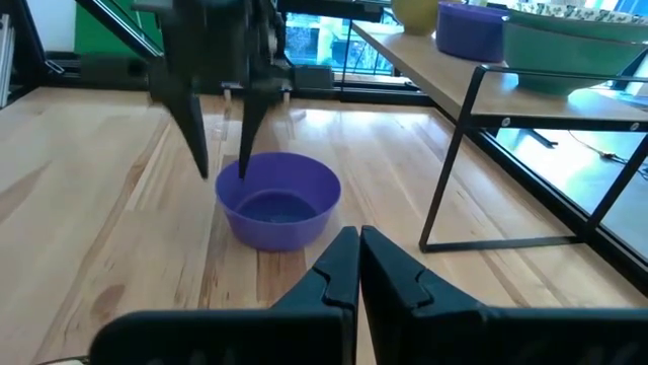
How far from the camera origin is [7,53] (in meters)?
0.476

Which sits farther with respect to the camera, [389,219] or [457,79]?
[389,219]

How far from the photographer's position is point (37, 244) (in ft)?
0.911

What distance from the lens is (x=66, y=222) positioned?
0.995 feet

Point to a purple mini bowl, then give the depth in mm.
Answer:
[278,199], 365 mm

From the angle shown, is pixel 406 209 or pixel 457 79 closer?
pixel 457 79

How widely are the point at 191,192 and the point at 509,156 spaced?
0.442 metres

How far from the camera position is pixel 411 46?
446 millimetres

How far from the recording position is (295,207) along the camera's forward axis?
35.7cm

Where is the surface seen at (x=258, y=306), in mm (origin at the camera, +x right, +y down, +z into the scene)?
(-56, 97, 256)

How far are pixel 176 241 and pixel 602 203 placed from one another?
1.417ft

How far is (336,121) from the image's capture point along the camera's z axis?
22.29 inches

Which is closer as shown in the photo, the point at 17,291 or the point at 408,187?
the point at 17,291

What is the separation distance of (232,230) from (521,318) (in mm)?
301

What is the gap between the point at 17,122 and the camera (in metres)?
0.440

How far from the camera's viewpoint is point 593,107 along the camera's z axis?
11.61 inches

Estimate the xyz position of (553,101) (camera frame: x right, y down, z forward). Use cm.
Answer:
(20.2, -7.2, 29.6)

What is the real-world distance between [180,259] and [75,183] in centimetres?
17.2
